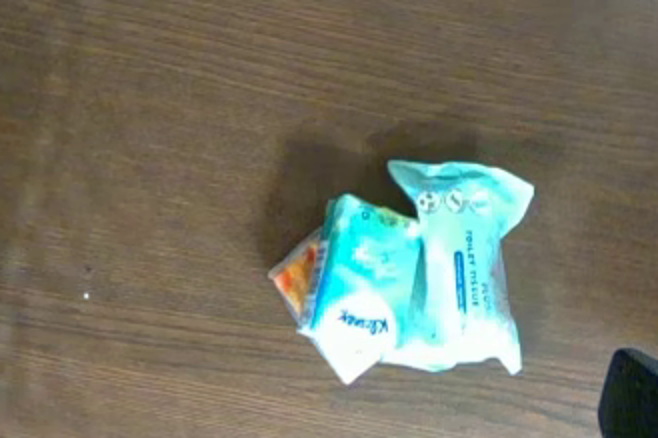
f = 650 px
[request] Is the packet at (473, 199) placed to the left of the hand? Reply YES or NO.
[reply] NO
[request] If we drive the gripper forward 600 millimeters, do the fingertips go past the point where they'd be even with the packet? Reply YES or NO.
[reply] YES
